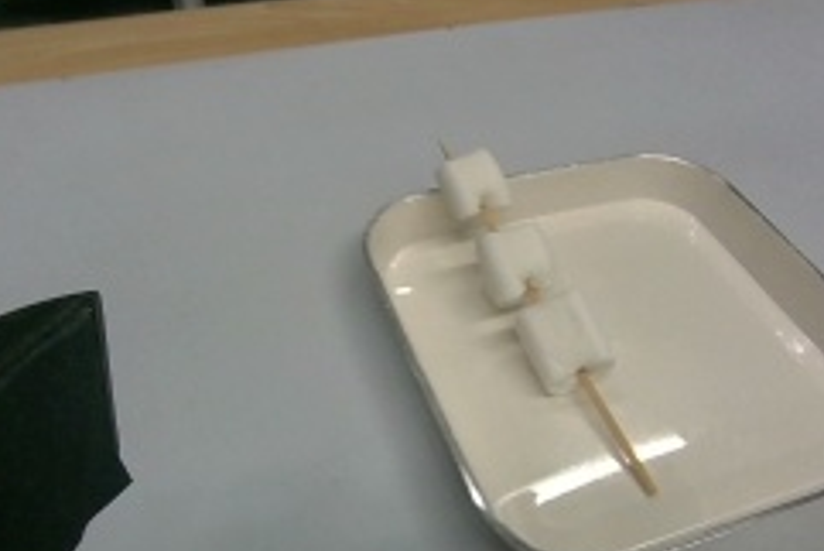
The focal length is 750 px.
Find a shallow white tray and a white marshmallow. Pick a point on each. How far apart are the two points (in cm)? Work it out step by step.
Shallow white tray: at (723, 316), depth ≈ 26.7 cm
White marshmallow: at (555, 330), depth ≈ 24.2 cm
Gap in the image plane ≈ 6.6 cm
Depth gap = 26.7 − 24.2 = 2.5 cm
Distance = √(gap in the image plane² + depth gap²) = √(6.6² + 2.5²) = 7.1 cm
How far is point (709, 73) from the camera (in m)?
0.389
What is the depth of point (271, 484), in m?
0.214
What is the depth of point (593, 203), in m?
0.304
